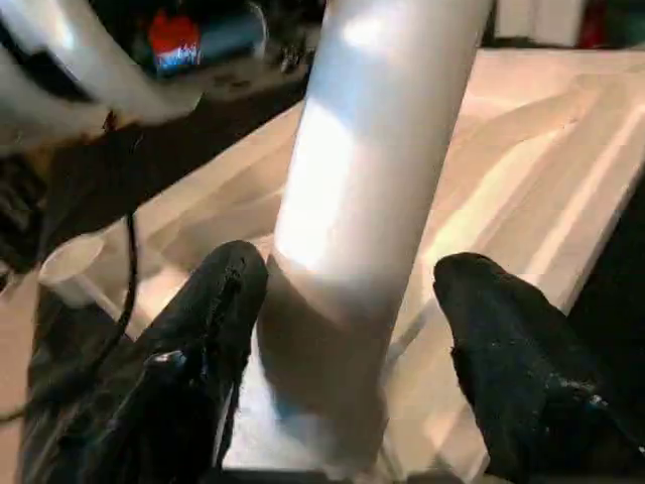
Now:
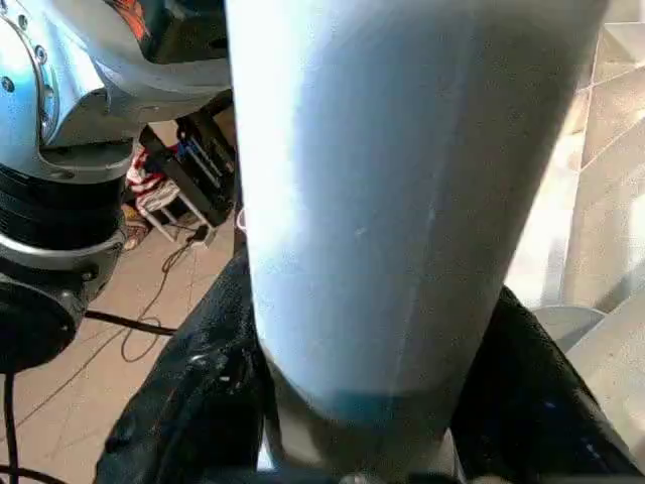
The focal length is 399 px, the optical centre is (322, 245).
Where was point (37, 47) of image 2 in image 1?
out of view
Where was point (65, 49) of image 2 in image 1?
out of view
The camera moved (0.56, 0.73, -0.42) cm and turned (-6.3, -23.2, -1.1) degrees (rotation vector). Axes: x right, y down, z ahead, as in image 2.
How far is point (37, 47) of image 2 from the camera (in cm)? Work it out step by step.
Match in image 1: out of view, so can't triangulate
Depth by eye ≈ 14.6 cm
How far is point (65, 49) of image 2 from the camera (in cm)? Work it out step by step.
Match in image 1: out of view, so can't triangulate
Depth by eye ≈ 14.4 cm
